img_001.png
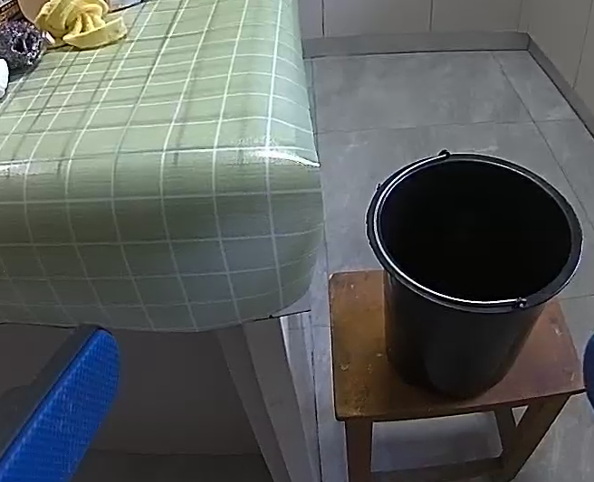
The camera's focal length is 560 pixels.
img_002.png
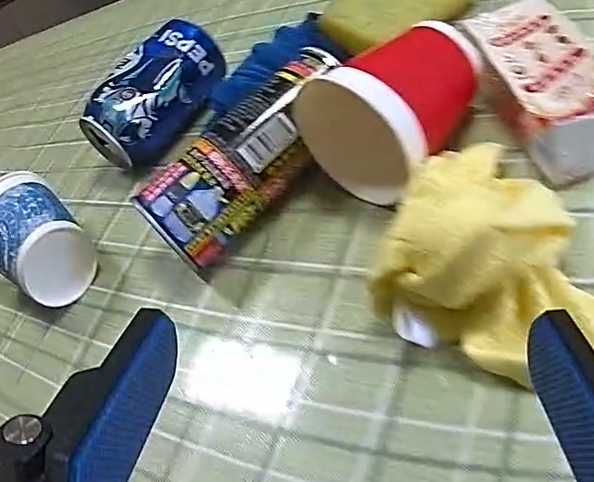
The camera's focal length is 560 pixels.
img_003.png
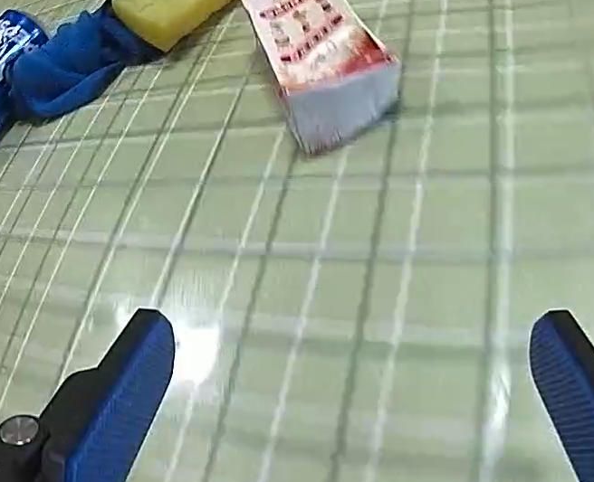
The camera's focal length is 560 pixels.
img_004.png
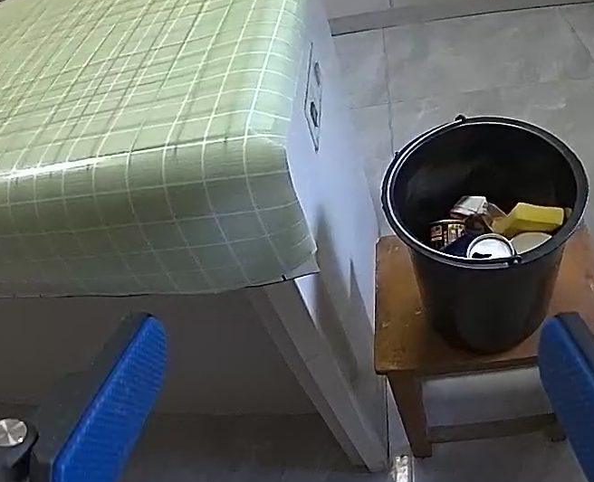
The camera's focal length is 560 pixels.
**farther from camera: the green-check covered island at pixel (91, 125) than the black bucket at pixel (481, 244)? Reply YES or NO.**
NO.

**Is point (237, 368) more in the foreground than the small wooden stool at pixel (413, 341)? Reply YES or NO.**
NO.

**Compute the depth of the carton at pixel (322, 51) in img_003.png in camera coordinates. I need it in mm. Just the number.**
247

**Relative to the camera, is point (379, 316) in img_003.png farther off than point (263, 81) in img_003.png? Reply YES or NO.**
NO.

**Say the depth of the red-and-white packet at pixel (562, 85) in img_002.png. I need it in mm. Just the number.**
229

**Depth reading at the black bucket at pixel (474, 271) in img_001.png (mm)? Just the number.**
768

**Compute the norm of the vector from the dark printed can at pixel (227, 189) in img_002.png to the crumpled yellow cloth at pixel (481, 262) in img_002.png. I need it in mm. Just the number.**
138

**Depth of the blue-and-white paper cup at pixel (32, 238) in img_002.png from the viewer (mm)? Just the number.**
295

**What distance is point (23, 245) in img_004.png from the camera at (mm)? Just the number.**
529

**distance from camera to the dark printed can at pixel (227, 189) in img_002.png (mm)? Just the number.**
271

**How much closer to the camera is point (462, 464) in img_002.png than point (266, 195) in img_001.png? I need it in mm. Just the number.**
194

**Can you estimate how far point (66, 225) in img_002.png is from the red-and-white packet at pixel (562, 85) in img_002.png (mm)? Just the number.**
276

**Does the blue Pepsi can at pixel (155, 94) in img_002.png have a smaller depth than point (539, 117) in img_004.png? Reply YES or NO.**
YES.

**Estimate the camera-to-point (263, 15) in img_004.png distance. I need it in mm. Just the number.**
599

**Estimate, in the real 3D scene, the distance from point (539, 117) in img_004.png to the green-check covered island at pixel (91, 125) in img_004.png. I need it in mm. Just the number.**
1507

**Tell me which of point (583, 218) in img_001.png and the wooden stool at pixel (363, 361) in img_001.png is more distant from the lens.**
point (583, 218) in img_001.png

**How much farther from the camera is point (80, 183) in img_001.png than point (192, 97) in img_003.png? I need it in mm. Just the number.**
66

